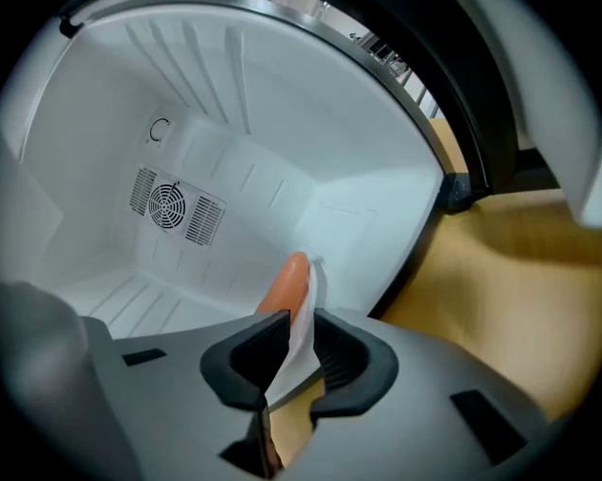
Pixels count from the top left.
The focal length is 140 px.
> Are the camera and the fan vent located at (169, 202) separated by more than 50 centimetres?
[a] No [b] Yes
[a]
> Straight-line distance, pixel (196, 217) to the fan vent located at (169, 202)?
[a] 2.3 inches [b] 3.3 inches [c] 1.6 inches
[a]
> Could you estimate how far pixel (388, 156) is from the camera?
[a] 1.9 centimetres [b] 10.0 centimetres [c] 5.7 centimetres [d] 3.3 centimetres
[b]
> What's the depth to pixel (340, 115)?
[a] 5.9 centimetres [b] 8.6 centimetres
[b]
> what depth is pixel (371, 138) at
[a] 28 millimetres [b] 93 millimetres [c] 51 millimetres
[b]
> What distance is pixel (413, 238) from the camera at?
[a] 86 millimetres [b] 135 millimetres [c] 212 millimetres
[a]
